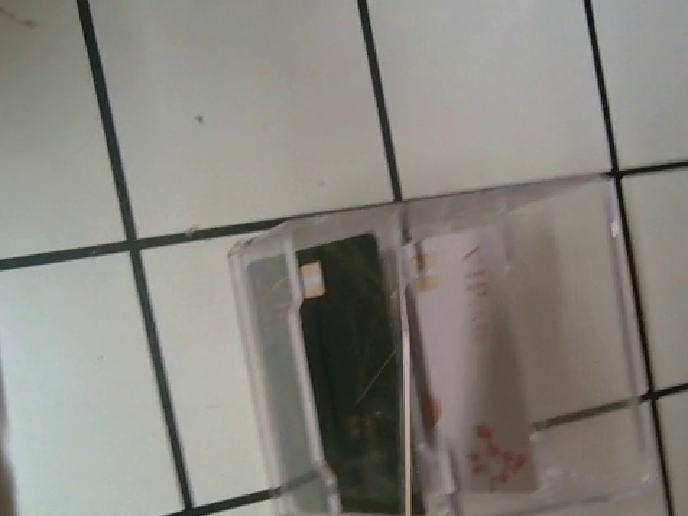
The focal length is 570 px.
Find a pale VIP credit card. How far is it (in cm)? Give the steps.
Location: (471, 379)
Edge pixels: (450, 235), (487, 492)
Apparent size = √((487 - 450)² + (492 - 235)²) = 260 px
Real size ≈ 8.4 cm
Depth = focal length · real size / apparent size = 570 · 8.4 / 260 = 18.4 cm
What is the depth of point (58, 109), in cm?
19.7
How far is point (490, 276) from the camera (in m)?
0.178
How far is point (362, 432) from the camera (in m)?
0.187
